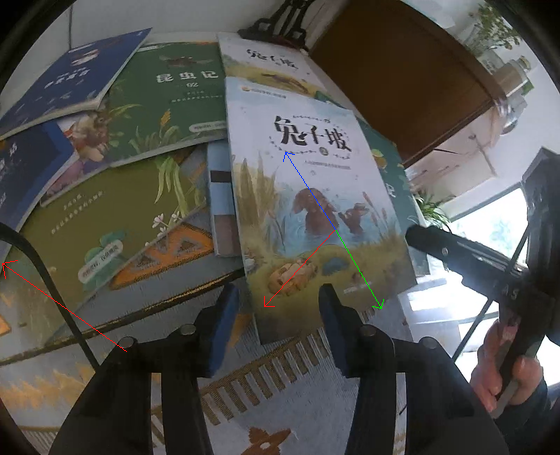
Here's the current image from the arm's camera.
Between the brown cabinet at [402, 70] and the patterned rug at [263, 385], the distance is 450 millimetres.
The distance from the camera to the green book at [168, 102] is 140 millimetres.
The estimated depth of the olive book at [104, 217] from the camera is 104 millimetres.
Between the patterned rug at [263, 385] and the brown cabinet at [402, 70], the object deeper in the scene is the brown cabinet.
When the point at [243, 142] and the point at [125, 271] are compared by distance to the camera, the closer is the point at [125, 271].
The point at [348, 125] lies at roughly 220 millimetres from the camera.
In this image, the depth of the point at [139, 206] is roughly 117 millimetres.
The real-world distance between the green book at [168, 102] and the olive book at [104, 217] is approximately 109 millimetres.
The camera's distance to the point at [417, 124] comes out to 263 millimetres.
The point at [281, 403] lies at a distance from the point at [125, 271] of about 134 millimetres.
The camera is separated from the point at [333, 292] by 103 millimetres.
